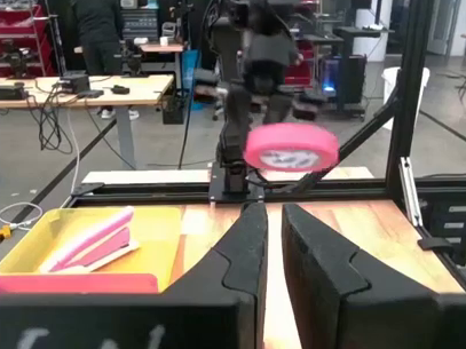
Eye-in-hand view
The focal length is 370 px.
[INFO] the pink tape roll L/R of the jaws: right
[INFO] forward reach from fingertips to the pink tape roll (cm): 31.1
